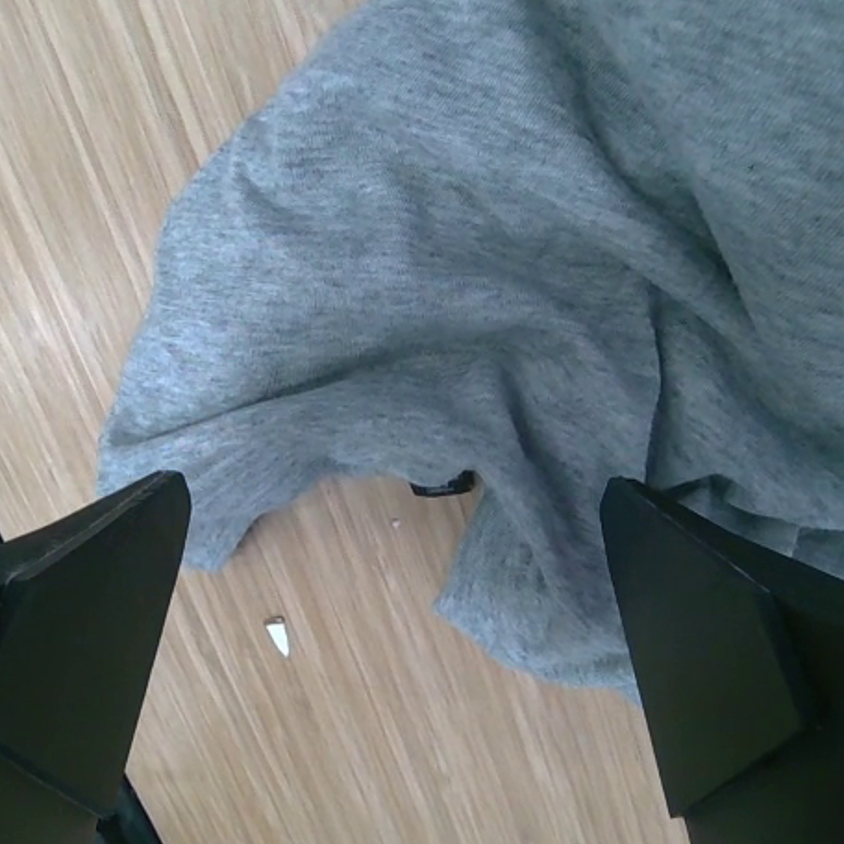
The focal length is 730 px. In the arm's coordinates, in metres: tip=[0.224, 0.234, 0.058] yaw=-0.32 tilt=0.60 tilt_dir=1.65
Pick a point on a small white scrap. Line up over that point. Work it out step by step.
Small white scrap: pixel (274, 624)
Where the gripper would land: (415, 453)
Error right in the image ≈ -0.053 m
Error up in the image ≈ -0.076 m
Image right, in the arm's axes = (cos(yaw), sin(yaw)) = (cos(-0.32), sin(-0.32)) = (0.949, -0.315)
Image up, in the arm's axes = (-sin(yaw), cos(yaw)) = (0.315, 0.949)
Move = error right × image right + error up × image up = -0.053 × (0.949, -0.315) + (-0.076) × (0.315, 0.949) = (-0.074, -0.055) m
Goal = tip + move = (0.224, 0.234) + (-0.074, -0.055) = (0.150, 0.179) m
Length of the move = √((-0.074)² + (-0.055)²) = 0.092 m
Lined up already (within 0.02 m)? 0.092 ≥ 0.02, so no
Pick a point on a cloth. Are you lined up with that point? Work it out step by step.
Cloth: pixel (567, 226)
Where the gripper would land: (415, 453)
Error right in the image ≈ 0.031 m
Error up in the image ≈ 0.052 m
Image right, in the arm's axes = (cos(yaw), sin(yaw)) = (cos(-0.32), sin(-0.32)) = (0.949, -0.315)
Image up, in the arm's axes = (-sin(yaw), cos(yaw)) = (0.315, 0.949)
Move = error right × image right + error up × image up = 0.031 × (0.949, -0.315) + 0.052 × (0.315, 0.949) = (0.046, 0.040) m
Goal = tip + move = (0.224, 0.234) + (0.046, 0.040) = (0.270, 0.274) m
Length of the move = √(0.046² + 0.040²) = 0.061 m
Lined up (within 0.02 m)? 0.061 ≥ 0.02, so no
